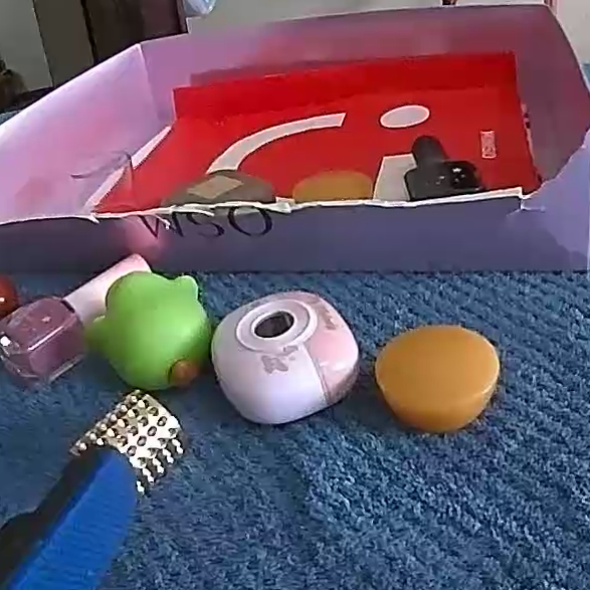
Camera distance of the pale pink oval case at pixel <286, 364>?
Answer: 18.4 cm
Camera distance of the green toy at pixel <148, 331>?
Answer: 19.8 cm
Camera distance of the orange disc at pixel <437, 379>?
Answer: 18.1 cm
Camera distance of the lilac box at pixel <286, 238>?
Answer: 24.7 cm
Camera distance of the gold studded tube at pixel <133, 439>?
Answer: 16.4 cm
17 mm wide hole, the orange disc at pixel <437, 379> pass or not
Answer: No
